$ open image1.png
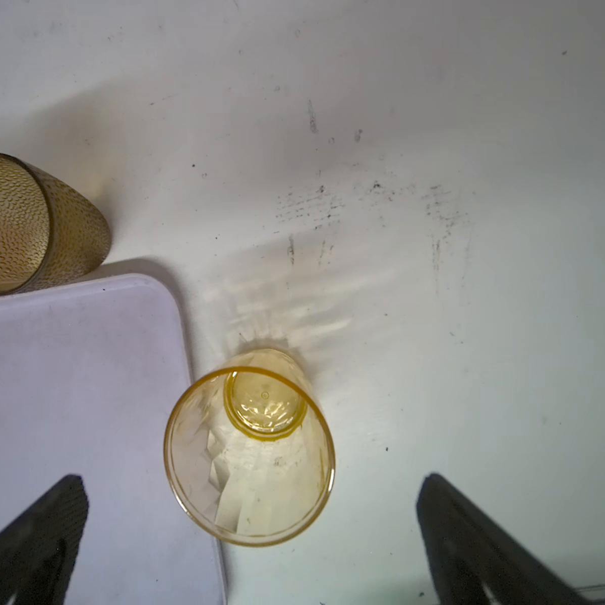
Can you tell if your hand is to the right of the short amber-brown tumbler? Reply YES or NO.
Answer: YES
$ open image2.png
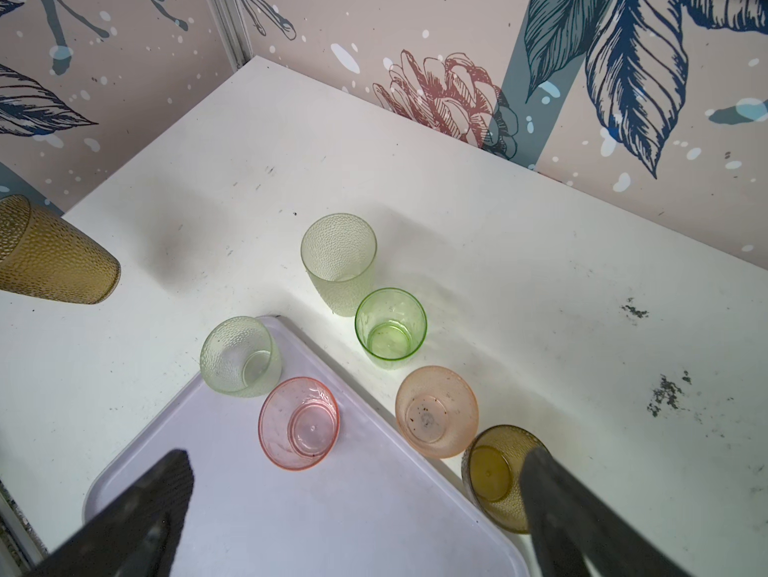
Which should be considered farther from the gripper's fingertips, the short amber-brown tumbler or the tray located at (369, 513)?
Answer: short amber-brown tumbler
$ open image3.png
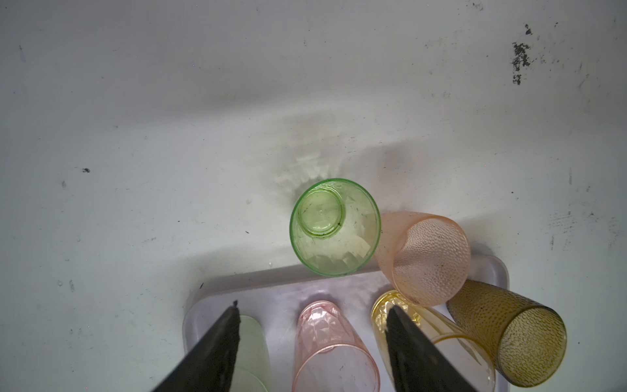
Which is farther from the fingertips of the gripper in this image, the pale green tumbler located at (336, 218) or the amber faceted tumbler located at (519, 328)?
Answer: amber faceted tumbler
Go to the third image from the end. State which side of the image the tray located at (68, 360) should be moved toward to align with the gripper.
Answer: right
